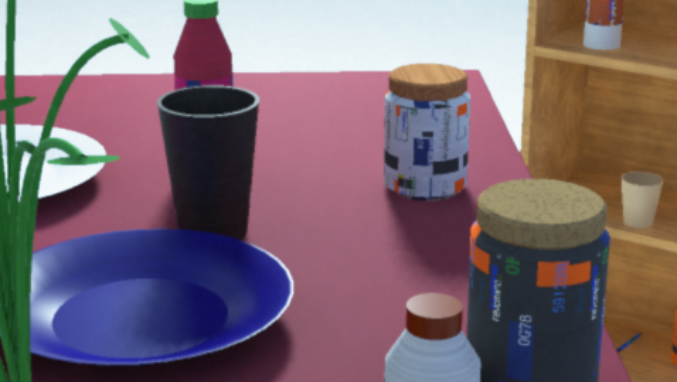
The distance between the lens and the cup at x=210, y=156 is 102.5 centimeters.
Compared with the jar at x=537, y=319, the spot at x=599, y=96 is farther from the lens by 172.6 centimeters.
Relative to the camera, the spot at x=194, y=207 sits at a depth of 104.7 centimeters.
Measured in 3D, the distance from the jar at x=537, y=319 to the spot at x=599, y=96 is 178.1 centimeters.
